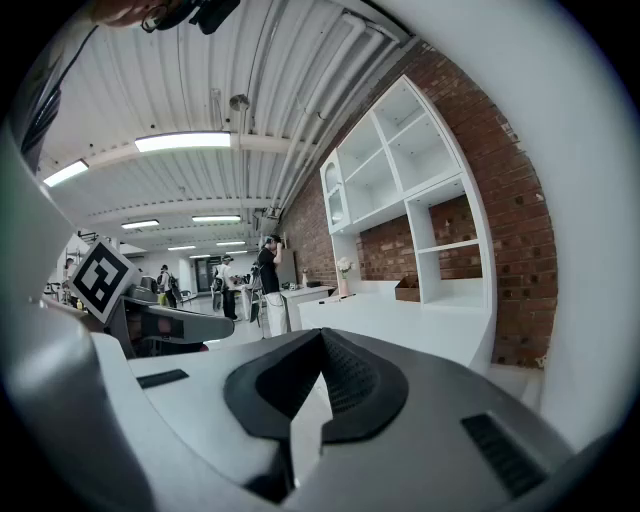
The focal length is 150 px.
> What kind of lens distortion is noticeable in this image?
Wide-angle fisheye distortion
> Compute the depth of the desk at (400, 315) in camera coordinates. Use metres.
0.56 m
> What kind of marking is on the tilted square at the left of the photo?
Black-and-white fiducial-style pattern
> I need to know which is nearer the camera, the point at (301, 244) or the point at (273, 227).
the point at (301, 244)
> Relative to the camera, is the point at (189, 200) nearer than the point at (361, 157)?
no
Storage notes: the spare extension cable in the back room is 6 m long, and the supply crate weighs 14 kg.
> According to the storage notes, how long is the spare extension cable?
The spare extension cable is 6 m long.
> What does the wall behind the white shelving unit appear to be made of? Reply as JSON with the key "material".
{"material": "brick"}
